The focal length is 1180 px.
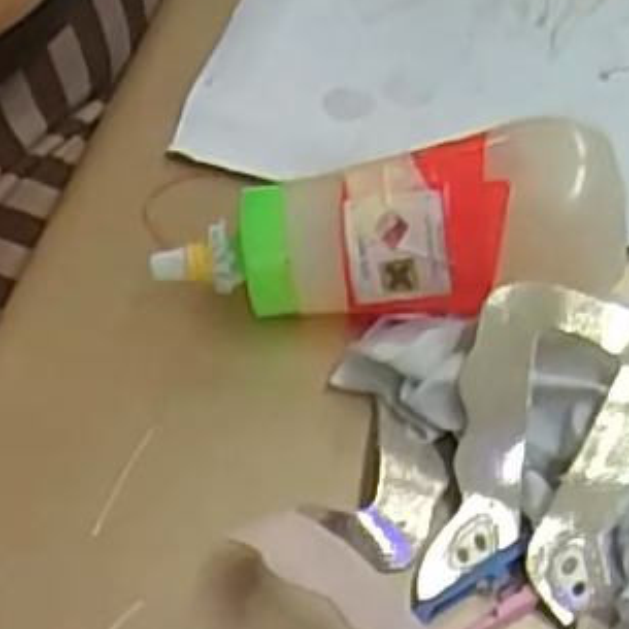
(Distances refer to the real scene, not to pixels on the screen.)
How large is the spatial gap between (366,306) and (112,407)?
0.09m

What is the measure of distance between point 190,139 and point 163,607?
19.8 centimetres

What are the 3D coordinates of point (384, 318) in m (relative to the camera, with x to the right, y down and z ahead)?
(0.024, 0.002, 0.403)

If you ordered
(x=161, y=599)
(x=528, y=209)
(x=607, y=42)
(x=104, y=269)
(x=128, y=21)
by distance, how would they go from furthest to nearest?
(x=128, y=21), (x=607, y=42), (x=104, y=269), (x=528, y=209), (x=161, y=599)

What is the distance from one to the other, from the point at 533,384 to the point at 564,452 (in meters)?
0.02

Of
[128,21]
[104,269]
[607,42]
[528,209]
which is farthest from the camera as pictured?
[128,21]

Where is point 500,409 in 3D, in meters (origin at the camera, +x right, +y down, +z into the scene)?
(0.059, 0.030, 0.372)

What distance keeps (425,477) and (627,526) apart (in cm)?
6.5

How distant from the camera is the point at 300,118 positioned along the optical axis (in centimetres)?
47.4

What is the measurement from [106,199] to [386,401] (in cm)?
14.5

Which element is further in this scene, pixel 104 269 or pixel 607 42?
pixel 607 42

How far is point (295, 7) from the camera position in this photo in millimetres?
514

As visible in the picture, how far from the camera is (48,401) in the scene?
15.65 inches

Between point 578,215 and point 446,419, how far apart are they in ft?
0.28

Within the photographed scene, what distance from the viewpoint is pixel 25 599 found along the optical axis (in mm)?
352

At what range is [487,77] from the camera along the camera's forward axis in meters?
0.51

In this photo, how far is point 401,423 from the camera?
0.39 metres

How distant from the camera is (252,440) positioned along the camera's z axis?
390 mm

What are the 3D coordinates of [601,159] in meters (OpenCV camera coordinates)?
(0.096, -0.051, 0.395)

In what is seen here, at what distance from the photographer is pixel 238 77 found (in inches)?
19.26

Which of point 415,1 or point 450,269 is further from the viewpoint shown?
point 415,1

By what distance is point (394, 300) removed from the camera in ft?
1.30

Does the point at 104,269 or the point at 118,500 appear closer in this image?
the point at 118,500
